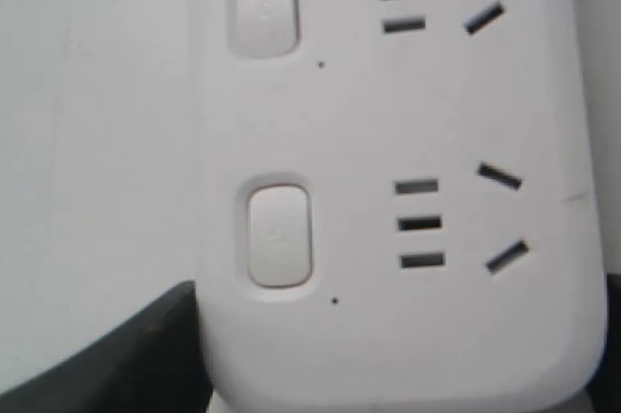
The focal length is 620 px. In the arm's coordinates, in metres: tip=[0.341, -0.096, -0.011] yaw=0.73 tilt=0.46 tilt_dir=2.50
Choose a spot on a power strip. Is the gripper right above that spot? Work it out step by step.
Power strip: at (399, 124)
Where the gripper would land: (404, 349)
Gap right in the image ≈ 0.001 m
Gap up in the image ≈ 0.040 m
Image right, in the arm's axes = (cos(yaw), sin(yaw)) = (cos(0.73), sin(0.73)) = (0.745, 0.667)
Image up, in the arm's axes = (-sin(yaw), cos(yaw)) = (-0.667, 0.745)
Move = gap right × image right + gap up × image up = 0.001 × (0.745, 0.667) + 0.040 × (-0.667, 0.745) = (-0.026, 0.030) m
Target = tip + move = (0.341, -0.096) + (-0.026, 0.030) = (0.315, -0.066) m
Distance to move = √((-0.026)² + 0.030²) = 0.040 m
Lined up (within 0.02 m)? 0.040 ≥ 0.02, so no
